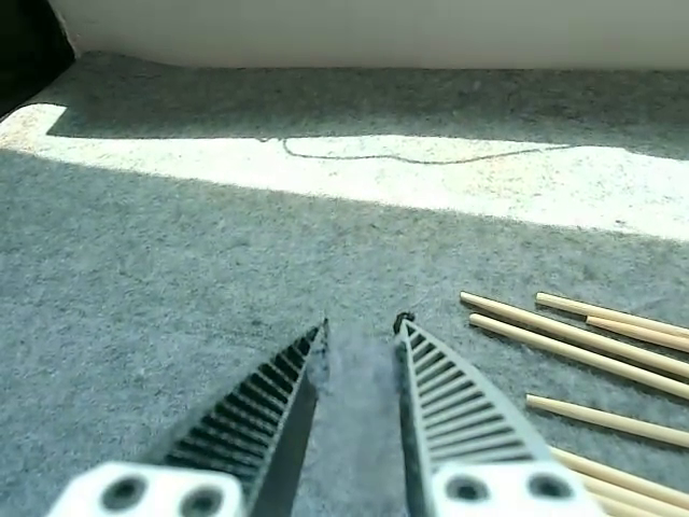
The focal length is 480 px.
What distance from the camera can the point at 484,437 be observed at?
0.296 ft

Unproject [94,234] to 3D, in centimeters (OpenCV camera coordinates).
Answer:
(-17.0, -1.6, 33.2)

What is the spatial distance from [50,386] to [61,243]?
11.7 centimetres

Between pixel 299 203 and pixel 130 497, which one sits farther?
pixel 299 203

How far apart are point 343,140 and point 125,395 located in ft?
0.764

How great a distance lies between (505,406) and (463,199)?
22.5 cm

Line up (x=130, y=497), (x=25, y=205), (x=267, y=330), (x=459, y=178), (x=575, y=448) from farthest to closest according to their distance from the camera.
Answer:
(x=25, y=205) > (x=459, y=178) > (x=267, y=330) > (x=575, y=448) > (x=130, y=497)

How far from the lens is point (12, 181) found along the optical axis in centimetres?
39.1

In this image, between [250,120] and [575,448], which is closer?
[575,448]

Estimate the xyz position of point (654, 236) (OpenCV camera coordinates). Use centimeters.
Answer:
(17.0, -1.2, 26.7)

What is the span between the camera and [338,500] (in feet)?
0.634

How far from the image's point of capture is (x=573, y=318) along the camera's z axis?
9.33 inches

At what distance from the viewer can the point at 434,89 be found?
0.408 meters

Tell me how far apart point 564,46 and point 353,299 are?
0.293m

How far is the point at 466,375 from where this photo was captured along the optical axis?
4.31 inches

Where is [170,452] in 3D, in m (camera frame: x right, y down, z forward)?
(-0.031, 0.035, 0.086)

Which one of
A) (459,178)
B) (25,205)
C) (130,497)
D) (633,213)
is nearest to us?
(130,497)

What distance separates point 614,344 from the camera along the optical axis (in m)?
0.219

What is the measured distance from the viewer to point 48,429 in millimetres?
232

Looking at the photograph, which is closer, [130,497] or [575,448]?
[130,497]

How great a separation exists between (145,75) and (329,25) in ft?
0.657

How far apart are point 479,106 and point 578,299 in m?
0.197

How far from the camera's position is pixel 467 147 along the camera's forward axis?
0.347 metres
